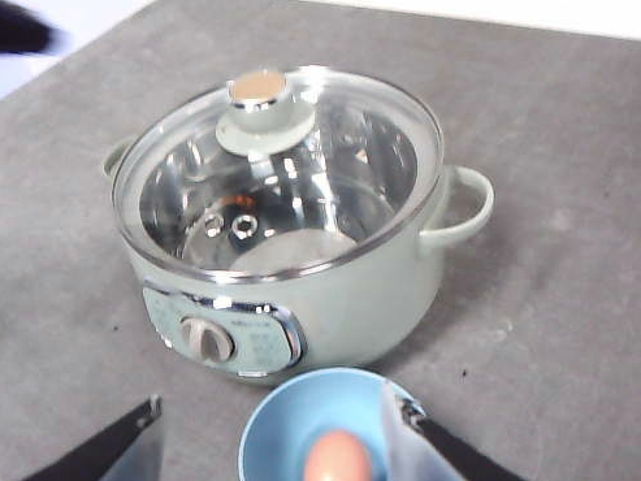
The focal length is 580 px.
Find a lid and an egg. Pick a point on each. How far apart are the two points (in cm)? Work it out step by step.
Lid: at (277, 176), depth ≈ 50.3 cm
Egg: at (338, 466), depth ≈ 36.6 cm
Gap across the image ≈ 21.4 cm
Depth gap = 50.3 − 36.6 = 13.7 cm
Total distance = √(gap across the image² + depth gap²) = √(21.4² + 13.7²) = 25.4 cm
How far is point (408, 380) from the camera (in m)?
0.445
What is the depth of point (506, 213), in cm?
54.0
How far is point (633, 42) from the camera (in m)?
0.684
